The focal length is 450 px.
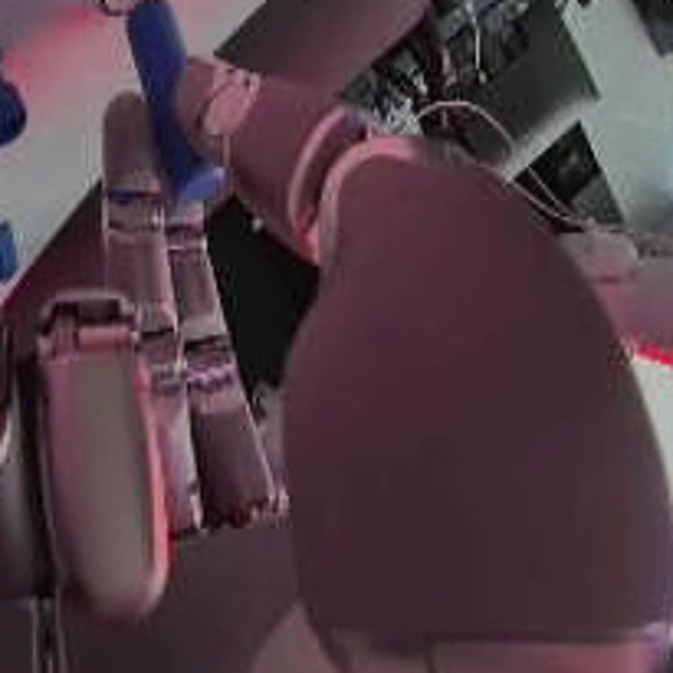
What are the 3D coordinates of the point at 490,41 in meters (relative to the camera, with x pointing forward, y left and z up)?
(1.282, -0.532, 0.762)

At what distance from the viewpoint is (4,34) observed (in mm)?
85

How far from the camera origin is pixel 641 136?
96.93 inches

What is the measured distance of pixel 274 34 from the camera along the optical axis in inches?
9.82

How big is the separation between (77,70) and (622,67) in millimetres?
3270

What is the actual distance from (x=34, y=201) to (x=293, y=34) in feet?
0.636

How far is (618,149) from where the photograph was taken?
2479 mm

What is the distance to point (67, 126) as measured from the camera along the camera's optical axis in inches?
5.89

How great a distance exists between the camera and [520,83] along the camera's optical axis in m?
1.309

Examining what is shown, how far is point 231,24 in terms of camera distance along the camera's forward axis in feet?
0.639

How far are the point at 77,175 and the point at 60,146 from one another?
0.133 feet

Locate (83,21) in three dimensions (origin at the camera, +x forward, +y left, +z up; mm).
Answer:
(108, 79, 78)

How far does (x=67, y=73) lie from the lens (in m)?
0.123

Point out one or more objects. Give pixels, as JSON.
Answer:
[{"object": "blue peg", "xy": [159, 47]}]
